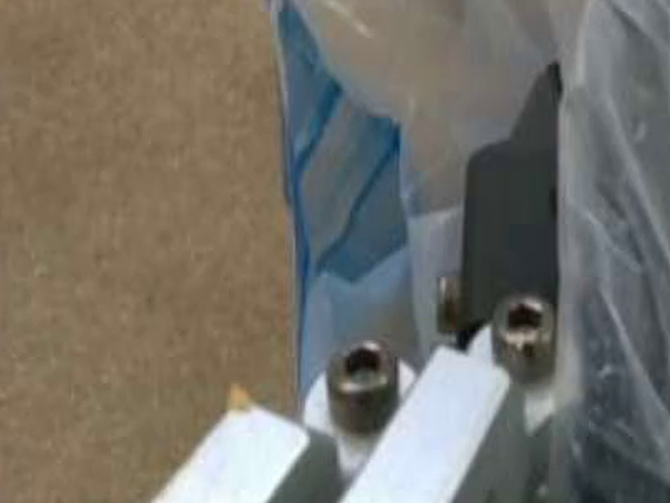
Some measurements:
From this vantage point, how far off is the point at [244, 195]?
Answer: The depth is 45.1 cm.
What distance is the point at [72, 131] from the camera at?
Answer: Approximately 44.5 cm.
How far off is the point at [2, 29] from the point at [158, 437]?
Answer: roughly 18.0 cm
